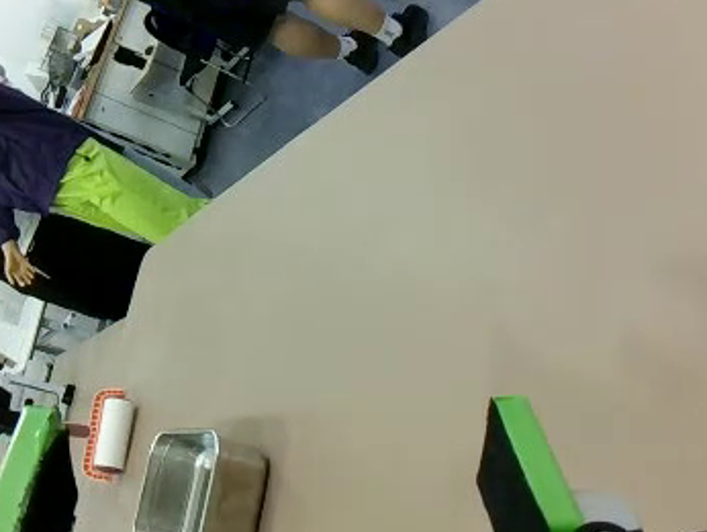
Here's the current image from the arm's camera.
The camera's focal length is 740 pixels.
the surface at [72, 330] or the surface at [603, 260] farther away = the surface at [72, 330]
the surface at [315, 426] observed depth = 23.0 inches
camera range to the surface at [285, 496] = 23.0 inches
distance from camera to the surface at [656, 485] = 12.3 inches
